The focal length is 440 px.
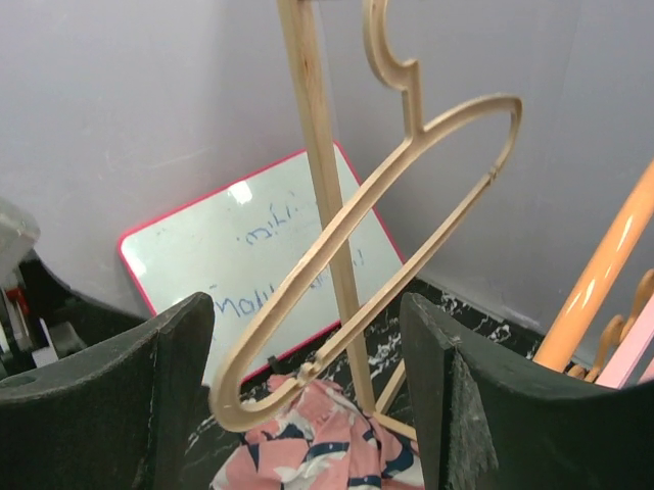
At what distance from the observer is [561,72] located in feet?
1.734

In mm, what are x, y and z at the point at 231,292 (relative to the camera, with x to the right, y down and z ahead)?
(-157, 78, 726)

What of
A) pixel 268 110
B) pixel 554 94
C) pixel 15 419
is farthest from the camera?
pixel 268 110

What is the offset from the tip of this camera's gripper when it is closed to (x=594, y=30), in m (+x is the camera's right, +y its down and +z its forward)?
(0.299, -0.254, 0.332)

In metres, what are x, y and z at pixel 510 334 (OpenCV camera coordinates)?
(0.306, 0.149, 0.735)

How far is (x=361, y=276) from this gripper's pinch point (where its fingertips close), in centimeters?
64.4

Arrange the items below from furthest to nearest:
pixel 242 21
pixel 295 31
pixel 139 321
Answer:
pixel 242 21, pixel 139 321, pixel 295 31

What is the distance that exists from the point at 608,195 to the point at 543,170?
0.087 meters

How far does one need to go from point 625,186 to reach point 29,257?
2.021ft

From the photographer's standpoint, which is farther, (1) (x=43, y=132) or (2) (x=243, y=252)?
(2) (x=243, y=252)

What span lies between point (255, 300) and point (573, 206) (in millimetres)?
494

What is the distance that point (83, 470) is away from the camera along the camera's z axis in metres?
0.068

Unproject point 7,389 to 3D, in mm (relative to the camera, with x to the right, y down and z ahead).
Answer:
(-50, 22, 68)

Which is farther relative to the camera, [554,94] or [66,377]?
[554,94]

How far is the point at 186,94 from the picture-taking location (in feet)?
2.219

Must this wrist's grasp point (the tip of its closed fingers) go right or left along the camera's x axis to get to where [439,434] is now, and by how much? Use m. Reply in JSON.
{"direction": "right", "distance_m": 0.033}

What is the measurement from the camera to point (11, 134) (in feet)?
1.840

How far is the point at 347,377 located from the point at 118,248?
41.8 cm

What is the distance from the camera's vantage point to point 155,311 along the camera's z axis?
692 mm

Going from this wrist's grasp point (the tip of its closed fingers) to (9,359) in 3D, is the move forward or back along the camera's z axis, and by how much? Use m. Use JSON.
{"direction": "forward", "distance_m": 0.082}

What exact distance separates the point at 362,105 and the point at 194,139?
30.3cm

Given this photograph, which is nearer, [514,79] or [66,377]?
[66,377]

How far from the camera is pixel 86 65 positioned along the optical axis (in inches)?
22.96

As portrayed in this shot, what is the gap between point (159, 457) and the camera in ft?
0.323

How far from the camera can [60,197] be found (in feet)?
2.044

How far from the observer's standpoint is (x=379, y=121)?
0.790 m

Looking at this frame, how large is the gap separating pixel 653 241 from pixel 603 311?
139 mm
